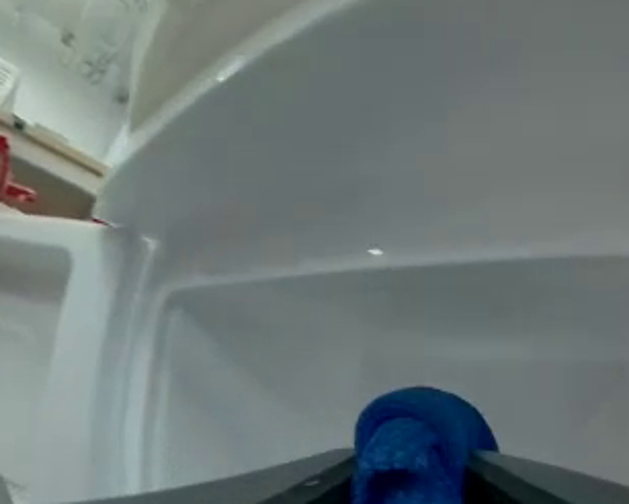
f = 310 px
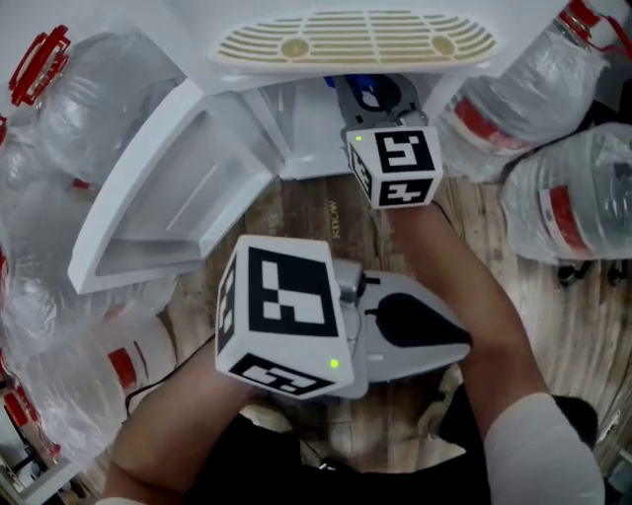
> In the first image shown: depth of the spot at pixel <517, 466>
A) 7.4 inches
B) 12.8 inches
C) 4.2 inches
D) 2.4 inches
D
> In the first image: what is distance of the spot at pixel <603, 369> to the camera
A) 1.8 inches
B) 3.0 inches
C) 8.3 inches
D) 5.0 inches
D
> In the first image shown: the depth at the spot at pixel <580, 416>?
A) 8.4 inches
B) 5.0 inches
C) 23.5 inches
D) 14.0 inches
B
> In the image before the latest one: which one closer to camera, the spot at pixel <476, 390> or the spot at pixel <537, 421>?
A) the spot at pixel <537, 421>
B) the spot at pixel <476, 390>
A
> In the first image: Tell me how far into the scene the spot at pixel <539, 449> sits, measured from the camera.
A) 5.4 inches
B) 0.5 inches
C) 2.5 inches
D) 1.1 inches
A
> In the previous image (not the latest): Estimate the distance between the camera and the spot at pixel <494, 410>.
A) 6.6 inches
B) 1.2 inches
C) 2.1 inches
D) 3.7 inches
A
